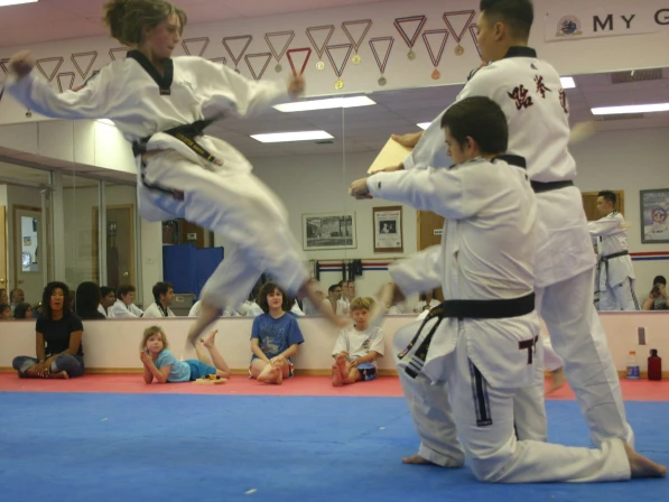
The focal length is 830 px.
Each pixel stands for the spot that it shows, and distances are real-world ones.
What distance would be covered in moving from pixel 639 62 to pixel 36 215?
6.78m

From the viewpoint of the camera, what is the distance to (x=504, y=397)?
128 inches

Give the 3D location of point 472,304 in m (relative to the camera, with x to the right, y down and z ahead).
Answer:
(0.54, 0.21, 3.26)

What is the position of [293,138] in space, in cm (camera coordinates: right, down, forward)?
(-43, -115, 851)

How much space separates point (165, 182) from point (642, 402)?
395 cm

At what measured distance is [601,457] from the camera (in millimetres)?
3393

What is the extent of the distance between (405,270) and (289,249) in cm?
50

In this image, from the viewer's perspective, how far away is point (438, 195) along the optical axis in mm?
3212

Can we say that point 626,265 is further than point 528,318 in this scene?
Yes

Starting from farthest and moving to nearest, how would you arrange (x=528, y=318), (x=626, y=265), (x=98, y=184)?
(x=98, y=184), (x=626, y=265), (x=528, y=318)

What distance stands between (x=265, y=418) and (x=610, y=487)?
2.64 m

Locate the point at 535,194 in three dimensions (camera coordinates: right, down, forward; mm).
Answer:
(813, -229, 3417)

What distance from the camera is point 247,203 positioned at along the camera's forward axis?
3491mm

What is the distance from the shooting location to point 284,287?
3492mm

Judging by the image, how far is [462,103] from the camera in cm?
326

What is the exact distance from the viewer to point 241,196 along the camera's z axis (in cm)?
350

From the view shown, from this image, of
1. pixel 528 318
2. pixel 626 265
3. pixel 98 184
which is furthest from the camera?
pixel 98 184

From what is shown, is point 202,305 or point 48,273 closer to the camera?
point 202,305

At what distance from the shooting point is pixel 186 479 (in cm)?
361

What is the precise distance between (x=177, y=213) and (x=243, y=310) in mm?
5125

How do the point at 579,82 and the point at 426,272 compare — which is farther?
the point at 579,82

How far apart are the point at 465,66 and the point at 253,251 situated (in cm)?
496

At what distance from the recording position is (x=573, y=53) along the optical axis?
25.1 ft
